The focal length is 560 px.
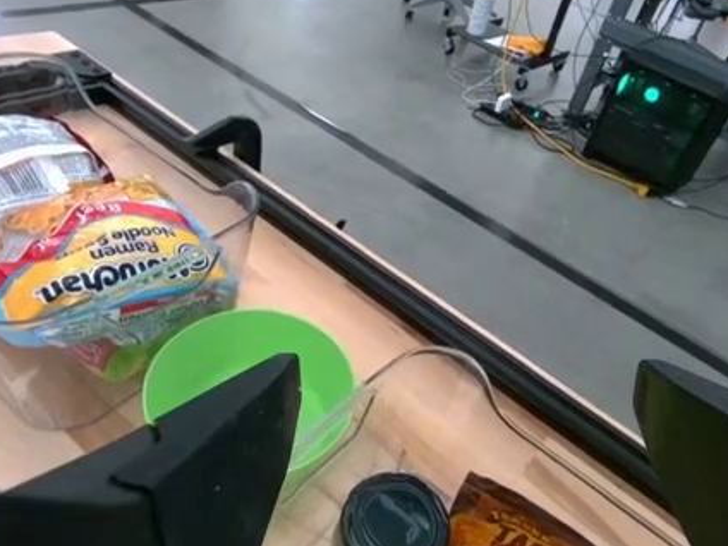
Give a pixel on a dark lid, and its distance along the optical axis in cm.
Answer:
(392, 524), 21.8 cm

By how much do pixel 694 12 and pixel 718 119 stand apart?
784 millimetres

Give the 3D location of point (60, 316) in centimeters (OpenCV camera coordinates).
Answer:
(-15.6, 2.3, 30.4)

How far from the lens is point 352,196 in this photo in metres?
2.17

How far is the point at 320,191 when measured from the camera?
7.059 ft

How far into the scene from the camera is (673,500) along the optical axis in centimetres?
8.6

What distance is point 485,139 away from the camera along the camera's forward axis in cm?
269.7

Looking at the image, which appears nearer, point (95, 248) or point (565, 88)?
point (95, 248)

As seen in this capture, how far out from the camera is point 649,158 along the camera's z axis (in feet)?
8.41

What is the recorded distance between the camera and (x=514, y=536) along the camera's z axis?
242 millimetres

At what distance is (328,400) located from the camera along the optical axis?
0.37 m

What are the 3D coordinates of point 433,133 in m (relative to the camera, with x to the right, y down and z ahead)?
(0.338, -0.670, 2.666)

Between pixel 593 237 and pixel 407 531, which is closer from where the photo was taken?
pixel 407 531

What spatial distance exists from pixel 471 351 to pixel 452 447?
80 millimetres

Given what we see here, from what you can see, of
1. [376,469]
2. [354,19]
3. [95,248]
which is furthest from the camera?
[354,19]

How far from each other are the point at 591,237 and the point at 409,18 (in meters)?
2.34

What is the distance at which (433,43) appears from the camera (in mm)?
3548

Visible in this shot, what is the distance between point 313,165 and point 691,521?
2.26 meters
